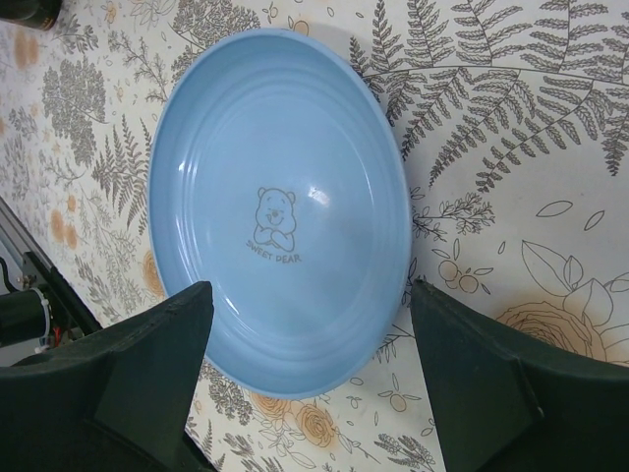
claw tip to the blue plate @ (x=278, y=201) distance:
0.09 metres
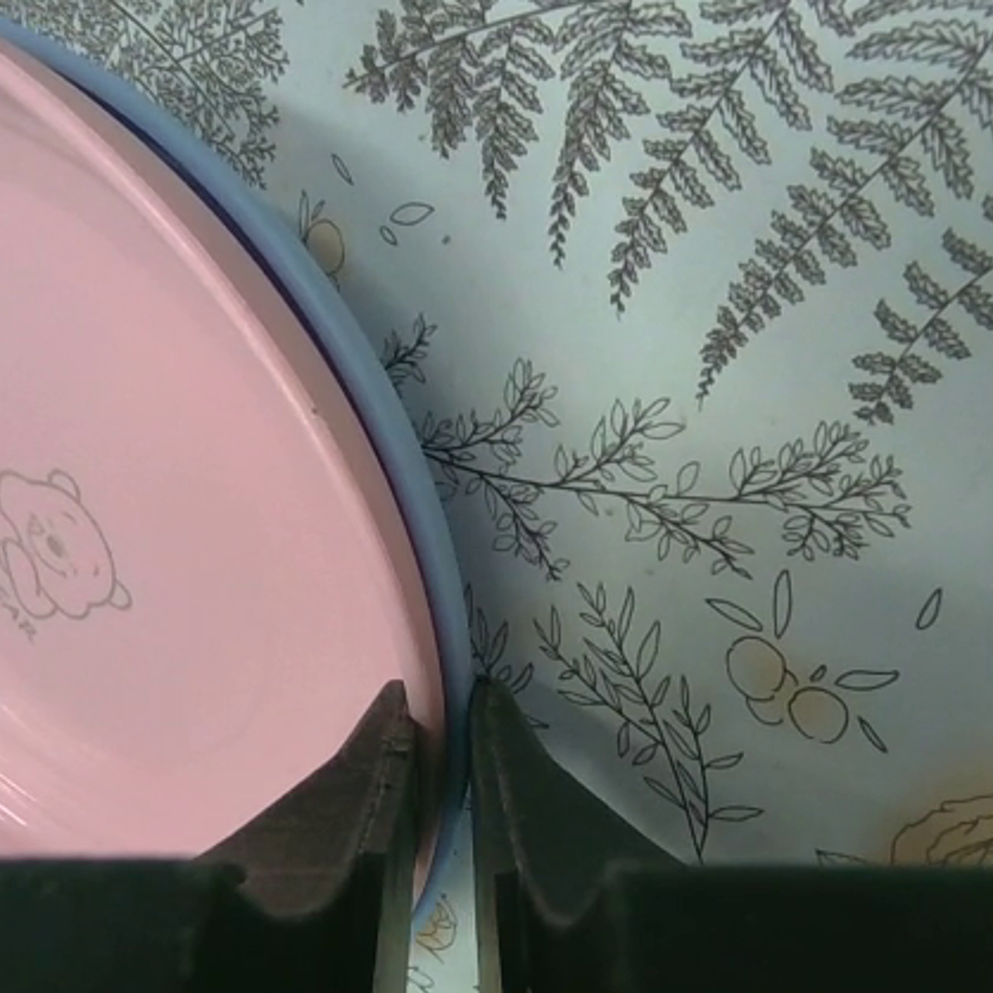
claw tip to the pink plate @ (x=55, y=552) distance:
0.09 metres
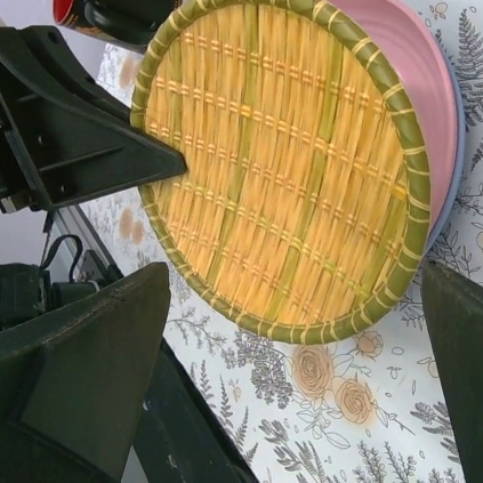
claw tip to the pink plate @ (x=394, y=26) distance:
0.18 metres
